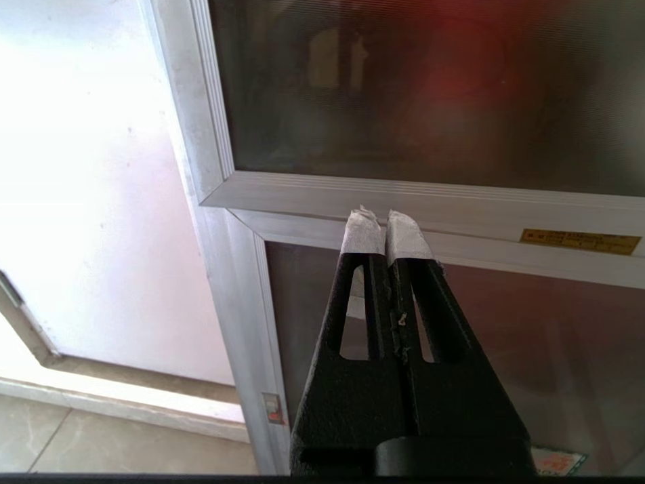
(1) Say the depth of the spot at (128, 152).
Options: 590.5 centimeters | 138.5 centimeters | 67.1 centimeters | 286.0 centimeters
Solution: 67.1 centimeters
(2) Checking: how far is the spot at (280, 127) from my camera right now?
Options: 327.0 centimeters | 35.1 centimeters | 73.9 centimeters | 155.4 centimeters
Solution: 35.1 centimeters
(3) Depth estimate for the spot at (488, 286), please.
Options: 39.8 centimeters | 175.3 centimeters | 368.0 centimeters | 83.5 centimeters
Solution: 39.8 centimeters
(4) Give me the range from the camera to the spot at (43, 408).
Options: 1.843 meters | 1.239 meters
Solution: 1.239 meters
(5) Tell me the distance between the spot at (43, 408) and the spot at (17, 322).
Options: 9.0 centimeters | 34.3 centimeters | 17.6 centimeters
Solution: 34.3 centimeters
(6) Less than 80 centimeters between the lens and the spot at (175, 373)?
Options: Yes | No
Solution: No
